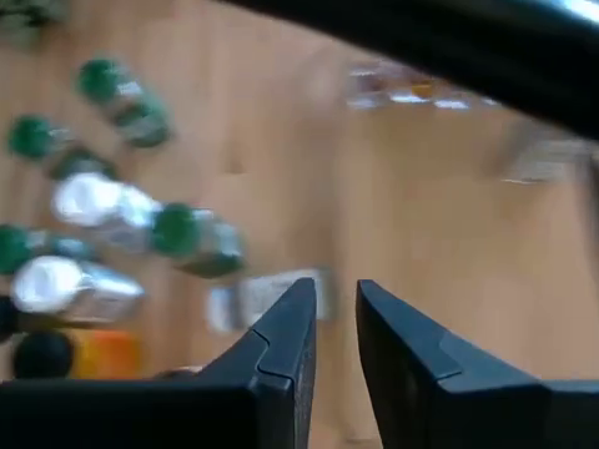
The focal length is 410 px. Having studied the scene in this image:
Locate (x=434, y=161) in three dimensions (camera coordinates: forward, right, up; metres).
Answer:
(0.351, 0.118, 0.055)

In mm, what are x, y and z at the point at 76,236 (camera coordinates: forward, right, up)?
(450, -252, -13)

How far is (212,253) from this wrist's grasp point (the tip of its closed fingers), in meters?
0.233

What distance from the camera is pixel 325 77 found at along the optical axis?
44.8cm

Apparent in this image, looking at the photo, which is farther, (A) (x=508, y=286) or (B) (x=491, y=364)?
(A) (x=508, y=286)

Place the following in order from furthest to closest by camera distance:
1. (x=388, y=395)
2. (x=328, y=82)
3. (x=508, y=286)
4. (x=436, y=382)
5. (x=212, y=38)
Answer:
1. (x=212, y=38)
2. (x=328, y=82)
3. (x=508, y=286)
4. (x=388, y=395)
5. (x=436, y=382)

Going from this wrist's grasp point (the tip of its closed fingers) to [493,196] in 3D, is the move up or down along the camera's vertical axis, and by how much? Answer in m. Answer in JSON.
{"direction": "up", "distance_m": 0.042}

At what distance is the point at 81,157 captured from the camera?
40.7 centimetres

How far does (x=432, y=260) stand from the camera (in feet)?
1.075

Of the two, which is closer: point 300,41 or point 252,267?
point 252,267

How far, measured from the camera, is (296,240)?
0.402 metres

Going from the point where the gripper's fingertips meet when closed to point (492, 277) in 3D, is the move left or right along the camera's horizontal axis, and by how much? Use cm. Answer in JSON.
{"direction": "right", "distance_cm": 14.2}

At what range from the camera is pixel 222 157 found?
17.47 inches

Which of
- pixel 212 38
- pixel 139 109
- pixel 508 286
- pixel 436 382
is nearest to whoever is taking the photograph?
pixel 436 382

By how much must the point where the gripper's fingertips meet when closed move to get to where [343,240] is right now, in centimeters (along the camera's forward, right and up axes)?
(23.6, 2.8, 0.5)

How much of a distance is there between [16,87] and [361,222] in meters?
0.508

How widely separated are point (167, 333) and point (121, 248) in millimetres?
109

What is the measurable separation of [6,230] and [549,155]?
438 mm

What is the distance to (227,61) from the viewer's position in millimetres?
479

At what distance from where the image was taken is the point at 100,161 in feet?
1.441

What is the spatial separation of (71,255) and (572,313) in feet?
1.455

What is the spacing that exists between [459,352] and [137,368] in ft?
1.308

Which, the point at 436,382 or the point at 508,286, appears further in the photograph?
the point at 508,286

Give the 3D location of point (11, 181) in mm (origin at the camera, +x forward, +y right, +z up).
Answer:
(490, -356, 53)

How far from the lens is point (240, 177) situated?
0.433m

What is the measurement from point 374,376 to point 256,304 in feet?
0.886

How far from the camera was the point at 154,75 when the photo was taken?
0.493 meters
